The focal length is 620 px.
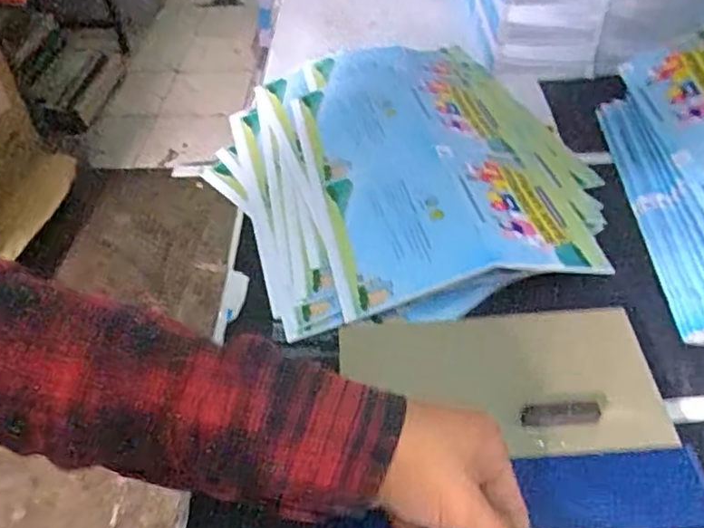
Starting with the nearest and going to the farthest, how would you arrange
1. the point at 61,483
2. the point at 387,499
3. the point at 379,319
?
1. the point at 387,499
2. the point at 379,319
3. the point at 61,483

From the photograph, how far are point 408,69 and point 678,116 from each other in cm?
28.2

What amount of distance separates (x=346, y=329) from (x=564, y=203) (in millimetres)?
235

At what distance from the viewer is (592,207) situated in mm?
558

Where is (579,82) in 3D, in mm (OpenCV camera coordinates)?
(280, -223, 758)

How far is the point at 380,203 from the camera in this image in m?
0.531

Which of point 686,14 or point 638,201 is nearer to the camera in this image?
point 638,201

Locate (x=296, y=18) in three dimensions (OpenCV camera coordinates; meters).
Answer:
(-0.083, -0.372, 0.946)

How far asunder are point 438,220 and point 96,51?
98.08 inches

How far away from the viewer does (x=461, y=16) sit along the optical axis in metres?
0.951

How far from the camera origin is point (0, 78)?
1.725 metres

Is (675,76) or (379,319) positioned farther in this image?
(675,76)

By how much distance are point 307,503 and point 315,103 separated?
0.438 metres

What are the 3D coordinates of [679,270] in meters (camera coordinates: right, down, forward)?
(0.262, 0.005, 0.490)

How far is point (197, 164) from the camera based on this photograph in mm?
2082

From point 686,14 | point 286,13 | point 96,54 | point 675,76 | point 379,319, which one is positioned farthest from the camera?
point 96,54

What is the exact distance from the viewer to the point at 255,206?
587 mm

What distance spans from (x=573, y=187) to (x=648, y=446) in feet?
0.909

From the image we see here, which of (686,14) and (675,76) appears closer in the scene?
(675,76)

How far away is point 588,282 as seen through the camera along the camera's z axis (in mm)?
493

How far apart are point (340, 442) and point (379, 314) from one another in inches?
7.27

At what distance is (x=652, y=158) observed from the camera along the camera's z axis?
0.582 meters

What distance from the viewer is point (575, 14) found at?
0.690 m
